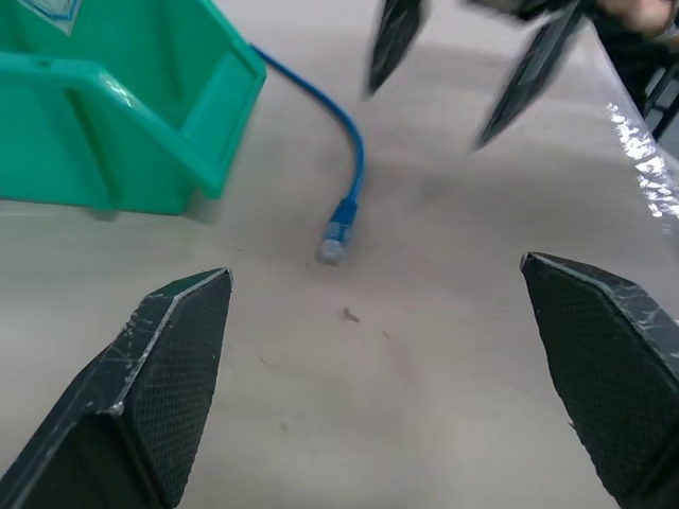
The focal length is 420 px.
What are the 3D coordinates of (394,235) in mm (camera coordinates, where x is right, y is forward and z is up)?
(26, 201, 9)

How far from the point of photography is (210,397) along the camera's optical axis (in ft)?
0.276

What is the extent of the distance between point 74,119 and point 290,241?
0.100m

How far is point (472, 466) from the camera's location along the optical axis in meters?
0.129

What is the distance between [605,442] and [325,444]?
85 millimetres

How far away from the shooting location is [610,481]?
69mm

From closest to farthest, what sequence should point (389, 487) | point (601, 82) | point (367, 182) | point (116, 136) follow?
1. point (389, 487)
2. point (116, 136)
3. point (367, 182)
4. point (601, 82)

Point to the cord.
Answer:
[360,160]

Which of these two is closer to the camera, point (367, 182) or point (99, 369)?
point (99, 369)

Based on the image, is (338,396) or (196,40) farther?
(196,40)

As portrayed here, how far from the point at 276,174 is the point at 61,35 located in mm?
150

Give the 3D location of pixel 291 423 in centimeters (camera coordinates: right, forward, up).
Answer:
(-1.6, 13.7, -5.5)

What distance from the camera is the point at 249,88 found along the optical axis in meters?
0.242

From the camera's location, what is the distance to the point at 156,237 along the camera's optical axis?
7.69 inches

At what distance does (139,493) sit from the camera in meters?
0.062

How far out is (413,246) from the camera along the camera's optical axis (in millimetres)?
196

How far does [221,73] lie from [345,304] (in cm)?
14.3

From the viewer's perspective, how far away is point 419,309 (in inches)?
6.74
